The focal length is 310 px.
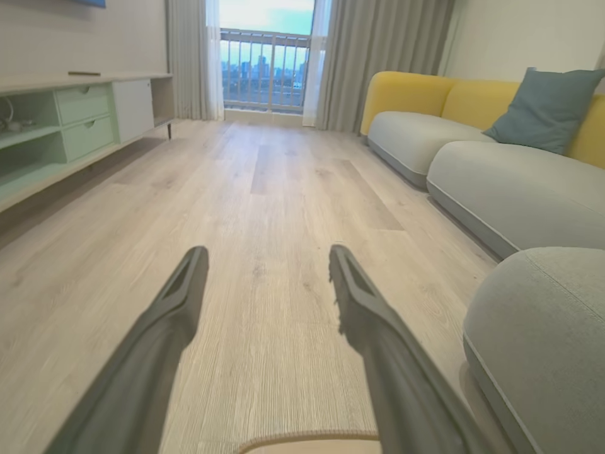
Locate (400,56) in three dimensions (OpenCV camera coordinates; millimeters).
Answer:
(1077, -1887, 3428)

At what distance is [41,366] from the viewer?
606mm

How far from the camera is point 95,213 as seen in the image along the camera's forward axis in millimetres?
1217

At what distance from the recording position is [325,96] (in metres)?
3.536

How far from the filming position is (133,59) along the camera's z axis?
7.548ft

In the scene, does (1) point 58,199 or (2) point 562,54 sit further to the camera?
(2) point 562,54

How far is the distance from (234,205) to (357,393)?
100.0 centimetres

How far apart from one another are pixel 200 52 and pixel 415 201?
2.730 metres

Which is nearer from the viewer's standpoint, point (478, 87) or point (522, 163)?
point (522, 163)

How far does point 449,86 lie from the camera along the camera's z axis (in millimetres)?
2678

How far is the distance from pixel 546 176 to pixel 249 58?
3218mm

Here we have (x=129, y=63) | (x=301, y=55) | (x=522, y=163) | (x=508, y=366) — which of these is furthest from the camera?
(x=301, y=55)

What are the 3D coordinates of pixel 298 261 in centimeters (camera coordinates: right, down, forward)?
(-1.7, 12.0, 109.1)

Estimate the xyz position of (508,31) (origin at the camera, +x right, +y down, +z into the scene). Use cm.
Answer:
(163.3, -154.5, 245.4)

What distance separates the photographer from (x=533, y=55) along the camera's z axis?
220.9cm

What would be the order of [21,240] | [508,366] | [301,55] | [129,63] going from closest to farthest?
[508,366] < [21,240] < [129,63] < [301,55]

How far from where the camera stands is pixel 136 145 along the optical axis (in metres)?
2.169

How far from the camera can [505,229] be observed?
1.192 metres

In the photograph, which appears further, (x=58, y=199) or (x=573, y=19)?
(x=573, y=19)

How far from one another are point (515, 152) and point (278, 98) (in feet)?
9.233

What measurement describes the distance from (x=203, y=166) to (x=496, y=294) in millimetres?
1732

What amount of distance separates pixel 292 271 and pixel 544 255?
65.8cm

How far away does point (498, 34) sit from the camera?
101.26 inches
